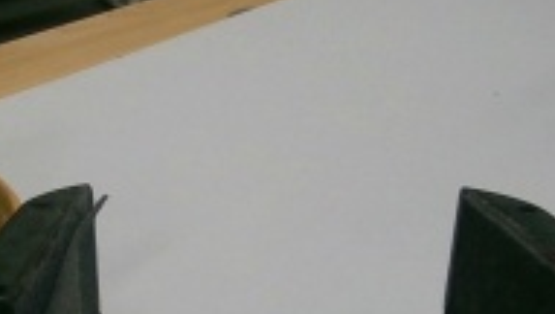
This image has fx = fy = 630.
Seen from the camera, point (361,138) lies at a depth of 40.2 cm.
Between point (358,13) and point (181,300), the one that lies farther from the camera is point (358,13).
The camera is separated from point (268,266) by 31.1 cm.
The z-distance from the camera to point (181,309) is 28.3 cm.
Point (460,126) sits 42.5 cm from the camera.
